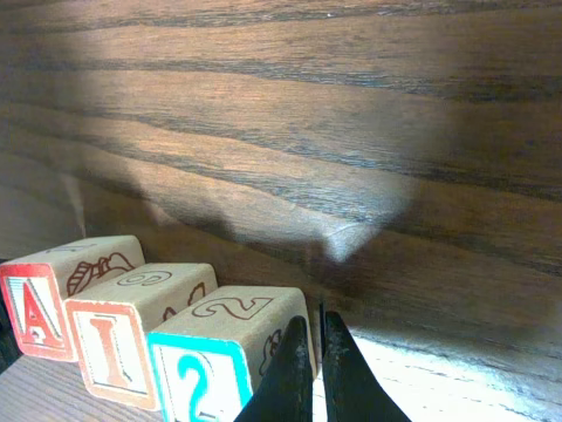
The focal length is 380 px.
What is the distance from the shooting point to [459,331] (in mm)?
87

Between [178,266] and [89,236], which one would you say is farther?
[89,236]

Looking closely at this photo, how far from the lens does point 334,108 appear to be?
91 mm

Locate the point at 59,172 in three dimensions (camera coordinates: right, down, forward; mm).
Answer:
(-83, -14, 147)

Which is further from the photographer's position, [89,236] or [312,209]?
[89,236]

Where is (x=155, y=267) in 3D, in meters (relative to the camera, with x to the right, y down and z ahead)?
(-0.040, 0.018, 0.123)

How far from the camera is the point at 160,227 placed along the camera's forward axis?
12.7 centimetres

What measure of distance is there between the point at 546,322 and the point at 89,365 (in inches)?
4.55

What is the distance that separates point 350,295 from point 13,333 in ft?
0.37

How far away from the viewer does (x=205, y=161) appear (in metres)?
0.11

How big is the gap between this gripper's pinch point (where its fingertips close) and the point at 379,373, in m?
0.02

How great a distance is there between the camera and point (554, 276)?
7.5cm

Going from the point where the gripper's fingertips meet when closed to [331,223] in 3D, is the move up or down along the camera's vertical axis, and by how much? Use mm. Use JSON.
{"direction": "up", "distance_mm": 31}

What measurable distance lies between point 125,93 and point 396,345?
0.11 m

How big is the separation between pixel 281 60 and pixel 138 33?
1.95 inches

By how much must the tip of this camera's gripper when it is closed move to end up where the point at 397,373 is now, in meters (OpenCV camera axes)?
(0.025, 0.008, 0.002)

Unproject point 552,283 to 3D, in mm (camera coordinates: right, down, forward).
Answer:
(57, 15, 76)

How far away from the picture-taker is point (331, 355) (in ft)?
0.24

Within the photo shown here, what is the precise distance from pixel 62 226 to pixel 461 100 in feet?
0.48

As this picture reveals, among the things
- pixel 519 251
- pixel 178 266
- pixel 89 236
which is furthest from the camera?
pixel 89 236

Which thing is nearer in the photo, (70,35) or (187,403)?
(187,403)

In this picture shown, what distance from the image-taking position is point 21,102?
0.15 meters

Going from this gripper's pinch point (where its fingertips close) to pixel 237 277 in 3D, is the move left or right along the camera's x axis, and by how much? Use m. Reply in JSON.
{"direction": "left", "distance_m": 0.019}

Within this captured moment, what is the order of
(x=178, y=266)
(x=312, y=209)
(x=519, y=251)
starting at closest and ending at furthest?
(x=519, y=251)
(x=312, y=209)
(x=178, y=266)

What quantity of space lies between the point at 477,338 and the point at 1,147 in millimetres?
186

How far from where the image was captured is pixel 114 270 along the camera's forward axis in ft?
0.40

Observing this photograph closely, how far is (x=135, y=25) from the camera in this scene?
116 millimetres
